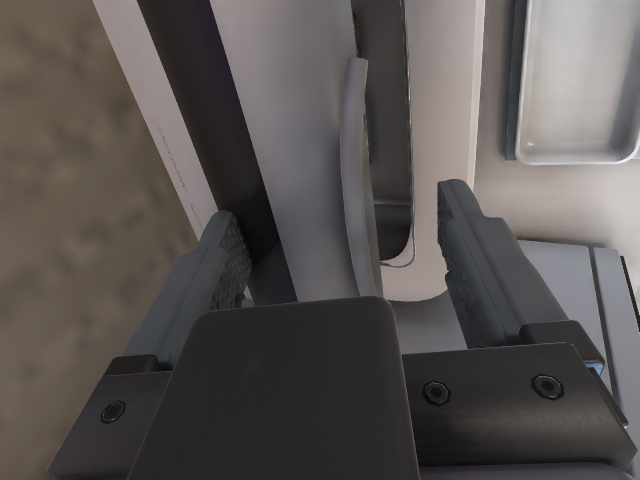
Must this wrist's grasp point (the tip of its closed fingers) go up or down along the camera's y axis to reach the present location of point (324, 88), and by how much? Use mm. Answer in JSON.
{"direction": "up", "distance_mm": 38}

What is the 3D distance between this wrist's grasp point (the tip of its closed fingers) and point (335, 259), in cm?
1.8

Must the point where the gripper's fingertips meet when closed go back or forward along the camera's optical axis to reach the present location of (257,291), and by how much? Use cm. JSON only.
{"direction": "forward", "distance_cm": 2.2}

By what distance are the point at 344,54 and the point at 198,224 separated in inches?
5.32

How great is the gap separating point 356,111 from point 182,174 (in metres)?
0.101

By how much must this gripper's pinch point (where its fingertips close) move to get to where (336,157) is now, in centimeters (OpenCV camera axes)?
(-0.2, -2.0, -3.4)

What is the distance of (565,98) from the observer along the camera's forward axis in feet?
0.965

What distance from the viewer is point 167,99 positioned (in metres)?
0.139

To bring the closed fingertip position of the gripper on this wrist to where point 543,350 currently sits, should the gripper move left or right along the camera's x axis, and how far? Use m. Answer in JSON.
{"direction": "right", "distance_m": 0.032}

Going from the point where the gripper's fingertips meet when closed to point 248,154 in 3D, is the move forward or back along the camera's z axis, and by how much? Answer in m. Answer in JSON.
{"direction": "back", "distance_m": 0.027}

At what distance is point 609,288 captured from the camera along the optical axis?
30.4 centimetres

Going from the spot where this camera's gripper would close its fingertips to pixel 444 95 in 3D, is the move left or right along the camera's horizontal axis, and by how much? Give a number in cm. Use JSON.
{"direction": "right", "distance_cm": 5.7}

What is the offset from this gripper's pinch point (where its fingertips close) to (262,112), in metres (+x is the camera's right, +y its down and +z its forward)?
(-0.026, -0.033, -0.039)

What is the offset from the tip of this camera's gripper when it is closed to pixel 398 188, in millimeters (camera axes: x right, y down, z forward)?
(63, -39, 179)

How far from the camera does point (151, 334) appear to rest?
10.2 cm

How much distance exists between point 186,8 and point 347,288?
111 mm

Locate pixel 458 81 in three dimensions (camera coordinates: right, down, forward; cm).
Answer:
(7.0, -8.0, 19.0)

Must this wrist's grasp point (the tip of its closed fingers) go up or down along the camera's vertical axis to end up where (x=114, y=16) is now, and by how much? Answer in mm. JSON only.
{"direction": "up", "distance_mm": 79}

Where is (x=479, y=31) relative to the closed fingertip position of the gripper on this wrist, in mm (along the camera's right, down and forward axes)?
(67, -91, 18)

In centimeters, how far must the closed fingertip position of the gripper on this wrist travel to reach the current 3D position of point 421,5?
11.3
